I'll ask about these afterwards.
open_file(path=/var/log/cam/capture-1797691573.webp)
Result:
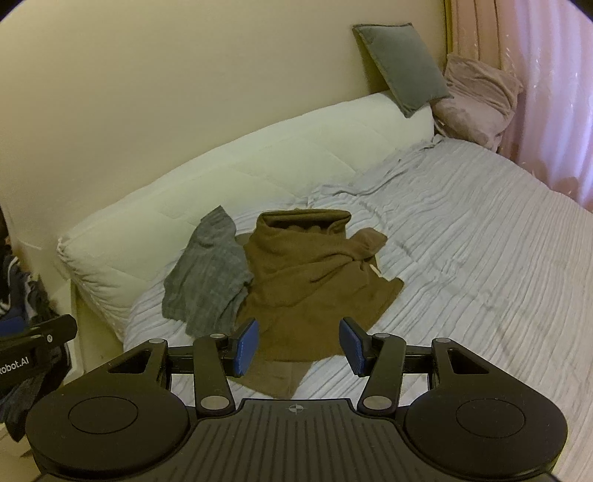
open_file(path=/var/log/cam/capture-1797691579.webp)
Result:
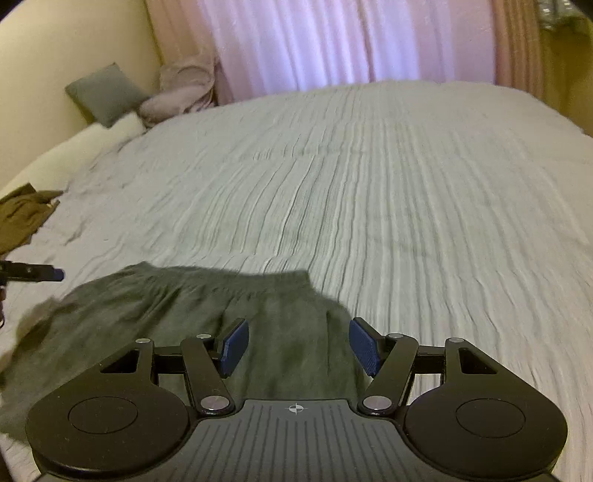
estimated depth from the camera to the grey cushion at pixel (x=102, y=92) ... 107 centimetres.
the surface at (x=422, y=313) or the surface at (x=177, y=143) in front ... The surface at (x=422, y=313).
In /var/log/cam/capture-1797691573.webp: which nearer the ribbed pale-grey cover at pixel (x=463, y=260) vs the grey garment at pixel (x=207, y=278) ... The grey garment.
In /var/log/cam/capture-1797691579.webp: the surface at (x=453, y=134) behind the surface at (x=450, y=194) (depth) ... 13 centimetres.
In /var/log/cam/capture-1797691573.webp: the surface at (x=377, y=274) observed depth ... 56 centimetres.
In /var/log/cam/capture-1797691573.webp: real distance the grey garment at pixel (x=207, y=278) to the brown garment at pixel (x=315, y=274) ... 18 centimetres.
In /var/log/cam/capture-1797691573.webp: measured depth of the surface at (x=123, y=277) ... 58 centimetres.
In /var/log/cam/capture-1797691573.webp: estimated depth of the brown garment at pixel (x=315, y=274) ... 46 centimetres.
